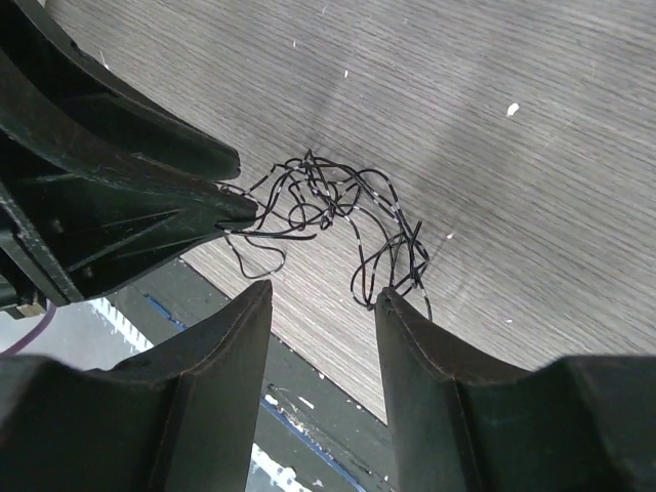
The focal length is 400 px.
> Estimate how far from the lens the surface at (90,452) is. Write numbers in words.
Four centimetres
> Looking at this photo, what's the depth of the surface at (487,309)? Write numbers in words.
Nineteen centimetres
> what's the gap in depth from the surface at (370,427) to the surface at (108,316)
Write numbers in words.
Thirteen centimetres
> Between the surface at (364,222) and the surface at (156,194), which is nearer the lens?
The surface at (156,194)
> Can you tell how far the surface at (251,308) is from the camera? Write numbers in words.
Twelve centimetres
